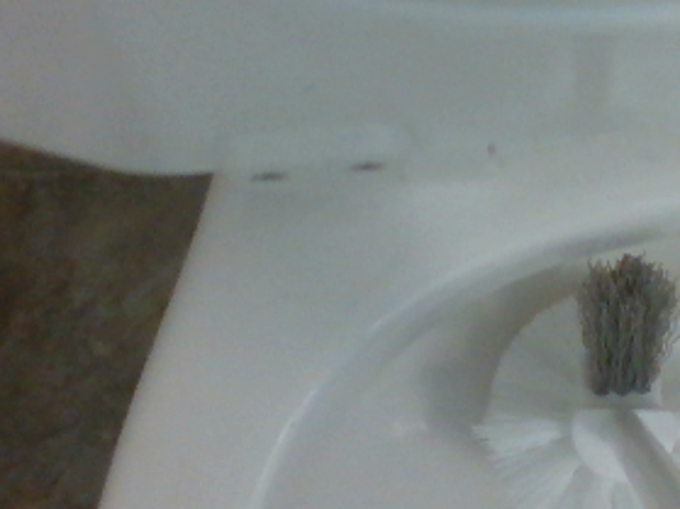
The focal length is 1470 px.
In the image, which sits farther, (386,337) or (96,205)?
(96,205)

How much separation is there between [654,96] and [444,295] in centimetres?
8.6

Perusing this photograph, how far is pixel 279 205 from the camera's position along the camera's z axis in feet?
1.07

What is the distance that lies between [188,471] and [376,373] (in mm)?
47

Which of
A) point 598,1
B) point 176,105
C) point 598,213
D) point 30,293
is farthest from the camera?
point 30,293

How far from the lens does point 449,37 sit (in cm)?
22.7

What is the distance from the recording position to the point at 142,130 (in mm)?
269

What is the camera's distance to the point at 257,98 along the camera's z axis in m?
0.25

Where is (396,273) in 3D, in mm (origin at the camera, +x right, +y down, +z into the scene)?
(12, 4, 326)

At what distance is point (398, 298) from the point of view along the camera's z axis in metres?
0.33

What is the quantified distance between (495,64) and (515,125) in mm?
31

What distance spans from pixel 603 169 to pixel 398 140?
6.4cm

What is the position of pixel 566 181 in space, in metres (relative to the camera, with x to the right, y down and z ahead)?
(0.049, -0.016, 0.316)

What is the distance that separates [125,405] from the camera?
0.79 metres

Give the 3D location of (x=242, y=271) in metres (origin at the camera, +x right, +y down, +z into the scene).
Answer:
(-0.021, 0.004, 0.330)

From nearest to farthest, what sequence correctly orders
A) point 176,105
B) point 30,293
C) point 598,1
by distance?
1. point 598,1
2. point 176,105
3. point 30,293

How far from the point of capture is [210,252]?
0.33 meters

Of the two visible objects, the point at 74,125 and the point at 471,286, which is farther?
the point at 471,286

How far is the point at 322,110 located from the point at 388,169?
3.3cm

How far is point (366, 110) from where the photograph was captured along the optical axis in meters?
0.26

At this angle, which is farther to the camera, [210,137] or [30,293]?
[30,293]

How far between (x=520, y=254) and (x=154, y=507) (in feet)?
0.32

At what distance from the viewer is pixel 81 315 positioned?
2.554 ft
